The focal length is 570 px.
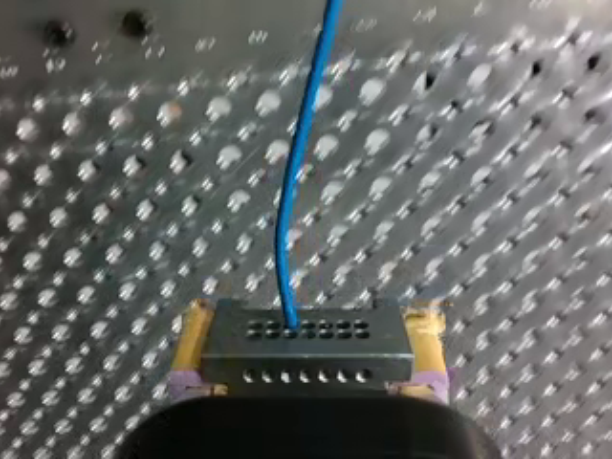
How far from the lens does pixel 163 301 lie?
266mm

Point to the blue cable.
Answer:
(295, 171)

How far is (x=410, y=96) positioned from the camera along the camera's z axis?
0.715ft

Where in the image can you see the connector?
[306, 368]

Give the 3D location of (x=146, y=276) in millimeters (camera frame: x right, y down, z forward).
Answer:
(-73, 21, 261)

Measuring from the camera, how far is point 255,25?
21.1 cm

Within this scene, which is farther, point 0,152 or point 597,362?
point 597,362

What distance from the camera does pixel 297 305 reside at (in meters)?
0.26

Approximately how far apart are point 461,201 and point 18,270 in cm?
20.0

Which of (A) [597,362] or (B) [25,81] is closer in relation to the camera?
(B) [25,81]

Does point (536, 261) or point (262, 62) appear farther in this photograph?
point (536, 261)

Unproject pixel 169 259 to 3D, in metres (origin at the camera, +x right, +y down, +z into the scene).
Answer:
(-0.061, 0.013, 0.256)

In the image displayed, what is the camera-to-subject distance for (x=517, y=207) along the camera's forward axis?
233 mm

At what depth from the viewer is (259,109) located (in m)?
0.22

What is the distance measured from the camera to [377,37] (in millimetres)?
210

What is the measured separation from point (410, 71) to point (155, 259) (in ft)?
0.44

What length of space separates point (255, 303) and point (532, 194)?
0.13 meters

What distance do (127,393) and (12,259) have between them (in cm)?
8.7

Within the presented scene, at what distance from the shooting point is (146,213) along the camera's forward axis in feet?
0.81
